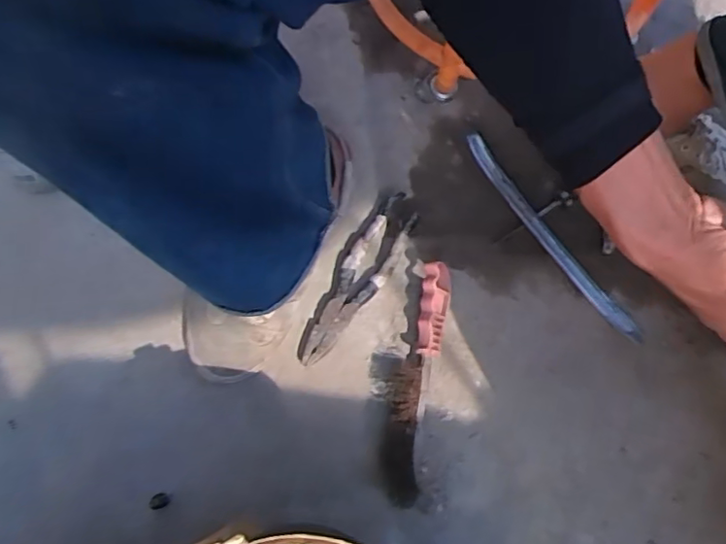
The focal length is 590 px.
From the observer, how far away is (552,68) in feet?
1.18

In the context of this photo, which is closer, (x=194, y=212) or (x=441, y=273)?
(x=194, y=212)

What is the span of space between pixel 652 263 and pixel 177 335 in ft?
1.45

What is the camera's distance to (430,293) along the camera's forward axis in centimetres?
60.1

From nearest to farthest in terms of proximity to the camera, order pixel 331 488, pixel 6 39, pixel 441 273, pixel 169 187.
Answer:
pixel 6 39 < pixel 169 187 < pixel 331 488 < pixel 441 273

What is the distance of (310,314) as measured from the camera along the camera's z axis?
618mm

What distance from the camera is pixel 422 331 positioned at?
1.945 ft

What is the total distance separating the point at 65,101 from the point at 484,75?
0.24m

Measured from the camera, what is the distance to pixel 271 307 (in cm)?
47.1

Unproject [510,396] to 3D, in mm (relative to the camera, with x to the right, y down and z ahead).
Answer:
(150, 128, 602)

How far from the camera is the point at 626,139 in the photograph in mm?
362

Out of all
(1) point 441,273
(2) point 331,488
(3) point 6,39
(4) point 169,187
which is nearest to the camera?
(3) point 6,39

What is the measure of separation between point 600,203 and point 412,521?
0.36 m

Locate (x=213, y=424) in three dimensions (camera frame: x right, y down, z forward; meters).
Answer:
(-0.149, 0.151, 0.584)

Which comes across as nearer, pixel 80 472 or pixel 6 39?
pixel 6 39

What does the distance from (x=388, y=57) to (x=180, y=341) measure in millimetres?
431

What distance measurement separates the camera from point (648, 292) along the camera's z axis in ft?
2.12

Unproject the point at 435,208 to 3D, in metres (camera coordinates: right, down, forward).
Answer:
(0.083, -0.073, 0.677)

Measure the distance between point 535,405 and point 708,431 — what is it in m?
0.18

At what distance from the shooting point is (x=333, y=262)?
0.64 metres

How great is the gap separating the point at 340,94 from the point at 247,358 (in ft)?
1.10

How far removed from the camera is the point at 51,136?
23.2cm

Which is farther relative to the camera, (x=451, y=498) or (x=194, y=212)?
(x=451, y=498)
